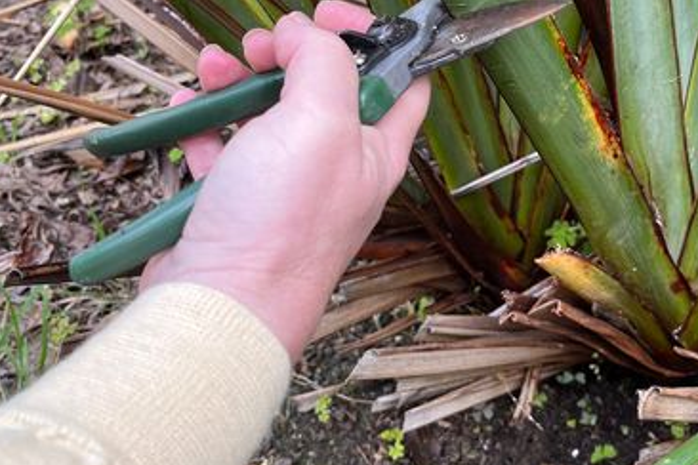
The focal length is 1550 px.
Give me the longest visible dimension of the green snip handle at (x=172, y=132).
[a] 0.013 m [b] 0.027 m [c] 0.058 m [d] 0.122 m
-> [d]
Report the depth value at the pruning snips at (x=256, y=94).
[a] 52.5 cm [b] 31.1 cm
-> [a]
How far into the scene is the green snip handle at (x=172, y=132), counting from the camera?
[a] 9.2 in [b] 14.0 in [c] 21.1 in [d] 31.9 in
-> [c]
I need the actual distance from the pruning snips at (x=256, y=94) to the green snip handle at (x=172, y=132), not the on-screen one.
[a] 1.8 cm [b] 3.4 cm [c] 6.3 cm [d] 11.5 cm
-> [b]
